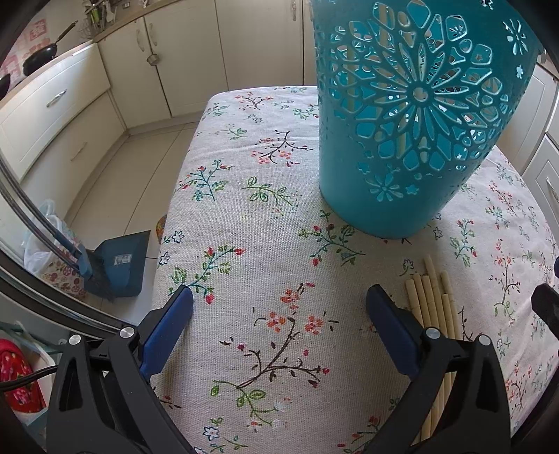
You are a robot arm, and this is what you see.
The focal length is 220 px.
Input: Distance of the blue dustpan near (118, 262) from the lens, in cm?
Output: It's about 57 cm away.
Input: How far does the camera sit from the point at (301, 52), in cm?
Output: Approximately 73 cm.
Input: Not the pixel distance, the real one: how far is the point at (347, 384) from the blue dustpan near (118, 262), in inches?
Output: Estimated: 29 in.
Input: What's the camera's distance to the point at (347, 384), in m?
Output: Around 0.08 m.
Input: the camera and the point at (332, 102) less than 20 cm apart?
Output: yep
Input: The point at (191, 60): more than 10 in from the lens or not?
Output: yep
